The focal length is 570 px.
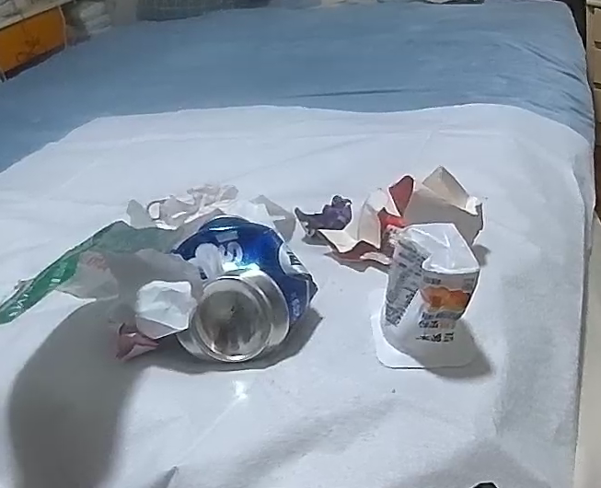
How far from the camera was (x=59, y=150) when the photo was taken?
932 millimetres

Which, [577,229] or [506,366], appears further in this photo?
[577,229]

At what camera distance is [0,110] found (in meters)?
1.44

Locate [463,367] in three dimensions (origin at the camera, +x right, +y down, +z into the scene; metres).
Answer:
(0.106, 0.076, 0.349)

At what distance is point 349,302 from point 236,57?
1.09 metres

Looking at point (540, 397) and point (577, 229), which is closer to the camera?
point (540, 397)

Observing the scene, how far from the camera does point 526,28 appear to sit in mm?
1371

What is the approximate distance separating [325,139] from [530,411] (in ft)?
1.63

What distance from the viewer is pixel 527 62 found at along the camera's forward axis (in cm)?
106.6

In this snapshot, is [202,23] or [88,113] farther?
[202,23]

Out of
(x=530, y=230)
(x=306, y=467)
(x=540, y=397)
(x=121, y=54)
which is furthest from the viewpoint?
(x=121, y=54)

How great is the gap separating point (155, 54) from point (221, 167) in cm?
102.1

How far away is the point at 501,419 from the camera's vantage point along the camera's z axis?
319 mm

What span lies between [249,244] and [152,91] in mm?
959

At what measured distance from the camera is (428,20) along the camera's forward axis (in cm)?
150.9

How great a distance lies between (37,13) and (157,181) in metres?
2.48

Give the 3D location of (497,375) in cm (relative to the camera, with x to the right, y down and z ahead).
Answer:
(13.0, 8.1, 34.8)

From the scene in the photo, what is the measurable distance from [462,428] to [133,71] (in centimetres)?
138.3

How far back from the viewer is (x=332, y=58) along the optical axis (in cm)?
120.6

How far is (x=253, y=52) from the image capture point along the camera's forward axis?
137.3 centimetres

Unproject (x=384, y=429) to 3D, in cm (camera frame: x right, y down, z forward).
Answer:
(4.9, 10.3, 30.6)

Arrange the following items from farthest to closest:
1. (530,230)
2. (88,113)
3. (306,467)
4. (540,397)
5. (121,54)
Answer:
(121,54)
(88,113)
(530,230)
(540,397)
(306,467)

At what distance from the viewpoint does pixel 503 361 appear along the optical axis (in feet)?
1.18
